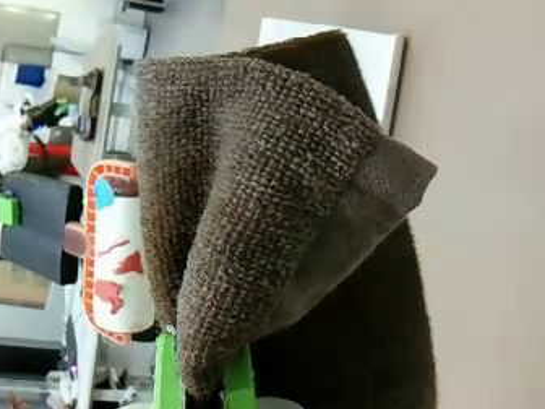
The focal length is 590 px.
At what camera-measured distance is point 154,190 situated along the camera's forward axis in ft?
0.439

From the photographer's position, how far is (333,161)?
0.118 meters

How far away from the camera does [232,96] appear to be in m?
0.123

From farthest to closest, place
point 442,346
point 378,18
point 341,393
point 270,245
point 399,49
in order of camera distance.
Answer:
point 378,18
point 399,49
point 442,346
point 341,393
point 270,245

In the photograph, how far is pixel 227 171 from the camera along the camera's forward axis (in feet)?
0.400

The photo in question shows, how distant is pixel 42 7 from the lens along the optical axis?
500.5 cm

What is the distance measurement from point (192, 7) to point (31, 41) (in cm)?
186.7

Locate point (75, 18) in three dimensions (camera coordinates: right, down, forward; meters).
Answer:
(-1.804, -1.743, 5.134)

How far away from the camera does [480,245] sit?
35.4 centimetres

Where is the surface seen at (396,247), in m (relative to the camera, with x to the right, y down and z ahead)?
(0.032, 0.011, 0.148)

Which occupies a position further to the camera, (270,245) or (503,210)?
(503,210)

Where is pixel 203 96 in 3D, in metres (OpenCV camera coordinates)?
(-0.015, -0.023, 0.126)

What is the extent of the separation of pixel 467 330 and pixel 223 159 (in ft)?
0.924

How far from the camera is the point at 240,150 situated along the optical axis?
0.120m

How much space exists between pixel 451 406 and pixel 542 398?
2.99 inches

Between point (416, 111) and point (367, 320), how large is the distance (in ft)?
1.020

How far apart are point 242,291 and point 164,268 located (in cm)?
2.6

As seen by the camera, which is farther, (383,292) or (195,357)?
(383,292)

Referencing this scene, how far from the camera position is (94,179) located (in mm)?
402

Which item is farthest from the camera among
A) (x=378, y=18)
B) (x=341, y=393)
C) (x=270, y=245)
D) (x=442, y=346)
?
(x=378, y=18)

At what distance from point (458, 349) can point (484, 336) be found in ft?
0.081

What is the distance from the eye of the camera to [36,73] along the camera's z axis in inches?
201.52

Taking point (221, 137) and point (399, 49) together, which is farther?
point (399, 49)
